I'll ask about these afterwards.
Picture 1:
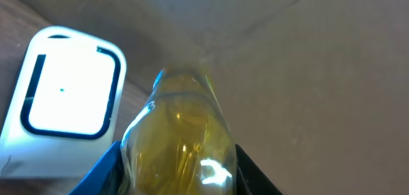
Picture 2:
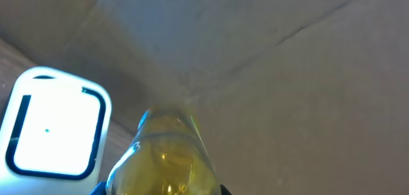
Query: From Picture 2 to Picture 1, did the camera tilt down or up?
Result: down
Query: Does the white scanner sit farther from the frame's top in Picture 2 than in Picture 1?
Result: yes
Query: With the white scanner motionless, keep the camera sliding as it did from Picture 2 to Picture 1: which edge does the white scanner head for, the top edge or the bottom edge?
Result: the top edge
